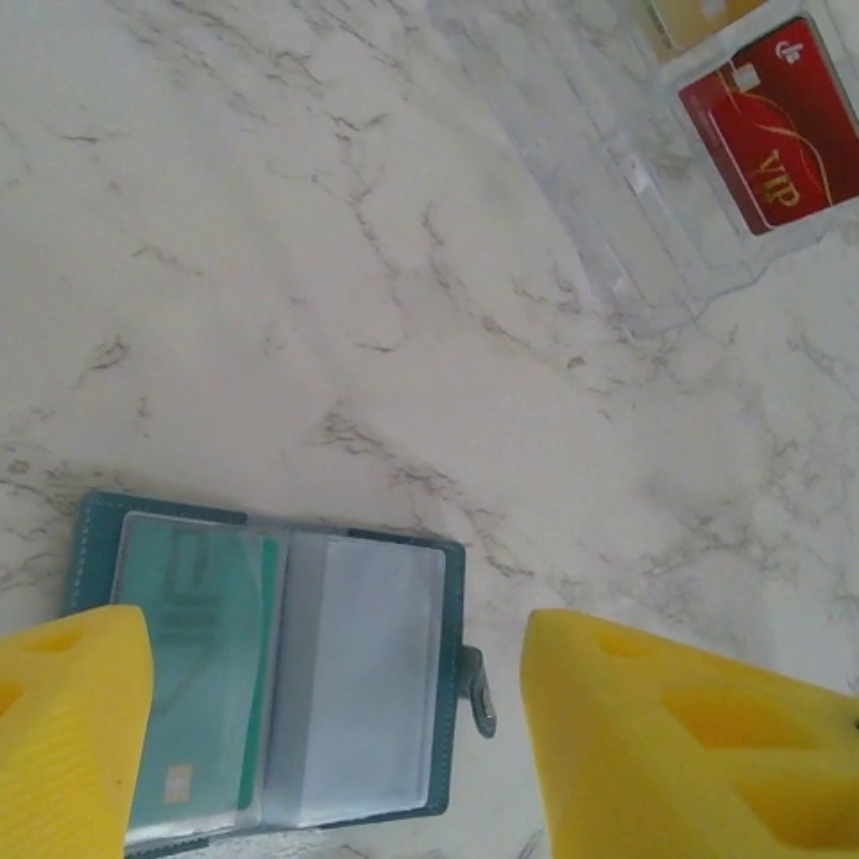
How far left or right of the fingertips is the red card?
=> right 0.20 m
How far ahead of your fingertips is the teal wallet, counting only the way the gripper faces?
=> 0.10 m
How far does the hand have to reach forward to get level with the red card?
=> 0.28 m
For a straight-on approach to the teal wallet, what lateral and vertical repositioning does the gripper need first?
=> left 0.01 m, down 0.11 m
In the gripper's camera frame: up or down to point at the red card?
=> up
